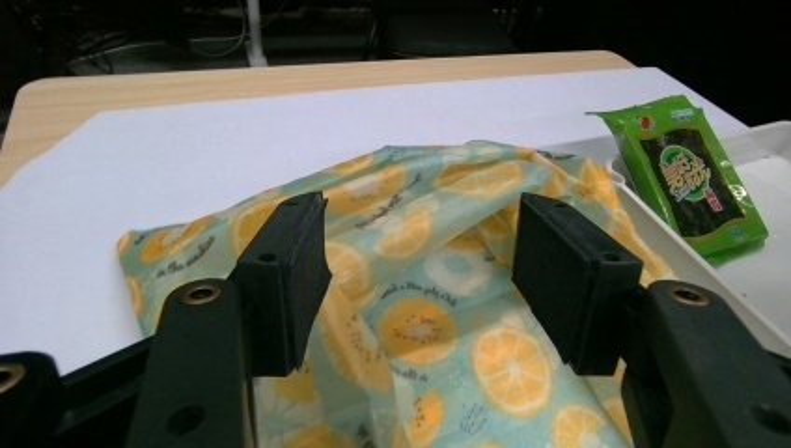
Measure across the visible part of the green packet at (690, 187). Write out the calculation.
True size ≈ 14.7 cm
Opposite edges: (642, 105), (732, 258)
Apparent size = sqrt((732 - 642)^2 + (258 - 105)^2) = 178 px
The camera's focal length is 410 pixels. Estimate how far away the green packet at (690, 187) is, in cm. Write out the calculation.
Distance = focal length * true size / apparent size = 410 * 14.7 / 178 = 33.9 cm
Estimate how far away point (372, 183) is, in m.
0.20
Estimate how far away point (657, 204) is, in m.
0.32
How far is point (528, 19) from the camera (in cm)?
118.4
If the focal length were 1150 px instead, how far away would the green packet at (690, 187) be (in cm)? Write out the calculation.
Distance = focal length * true size / apparent size = 1150 * 14.7 / 178 = 95.0 cm
